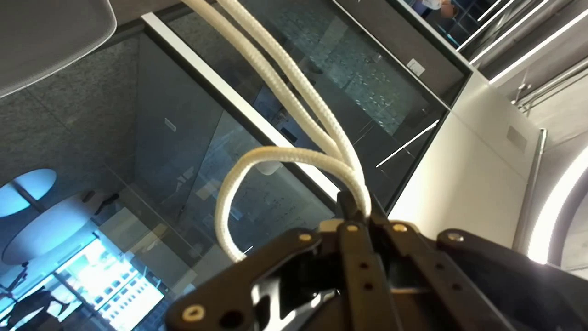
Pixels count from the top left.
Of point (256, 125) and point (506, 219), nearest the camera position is point (256, 125).
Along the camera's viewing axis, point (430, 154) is 3.37 metres out.
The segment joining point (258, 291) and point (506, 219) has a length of 3.97 metres.
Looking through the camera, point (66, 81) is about 2.48 metres away.
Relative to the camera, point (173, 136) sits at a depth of 3.42 metres.
